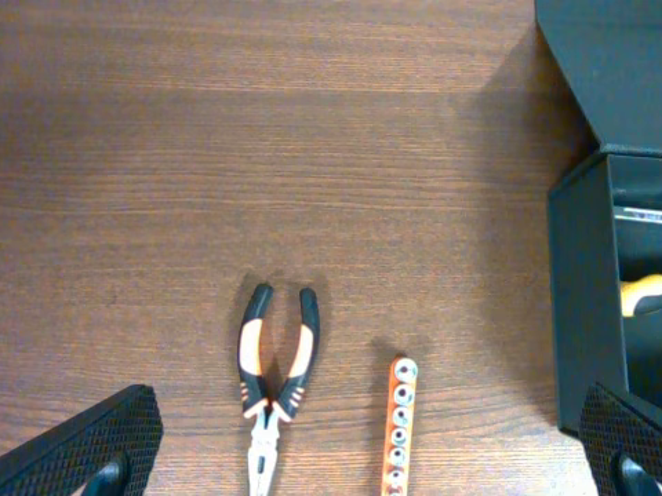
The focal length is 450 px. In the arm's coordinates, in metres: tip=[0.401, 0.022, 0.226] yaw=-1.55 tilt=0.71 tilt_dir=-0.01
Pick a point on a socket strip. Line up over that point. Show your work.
Socket strip: at (404, 369)
Going straight down, the gripper lands at: (362, 375)
Offset right in the picture ≈ 0.029 m
Offset up in the picture ≈ 0.004 m
Picture right, in the arm's axes = (cos(yaw), sin(yaw)) = (cos(-1.55), sin(-1.55)) = (0.021, -1.000)
Picture up, in the arm's axes = (-sin(yaw), cos(yaw)) = (1.000, 0.021)
Move = offset right × picture right + offset up × picture up = 0.029 × (0.021, -1.000) + 0.004 × (1.000, 0.021) = (0.005, -0.029) m
Goal = tip + move = (0.401, 0.022) + (0.005, -0.029) = (0.406, -0.007) m
Length of the move = √(0.005² + (-0.029)²) = 0.029 m
Lined up to begin with (within 0.02 m)? 0.029 ≥ 0.02, so no
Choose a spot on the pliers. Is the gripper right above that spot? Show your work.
Pliers: at (276, 411)
Going straight down, the gripper lands at: (362, 375)
Offset right in the picture ≈ -0.057 m
Offset up in the picture ≈ -0.023 m
Picture right, in the arm's axes = (cos(yaw), sin(yaw)) = (cos(-1.55), sin(-1.55)) = (0.021, -1.000)
Picture up, in the arm's axes = (-sin(yaw), cos(yaw)) = (1.000, 0.021)
Move = offset right × picture right + offset up × picture up = -0.057 × (0.021, -1.000) + (-0.023) × (1.000, 0.021) = (-0.024, 0.057) m
Goal = tip + move = (0.401, 0.022) + (-0.024, 0.057) = (0.377, 0.079) m
Length of the move = √((-0.024)² + 0.057²) = 0.062 m
Lined up (within 0.02 m)? 0.062 ≥ 0.02, so no
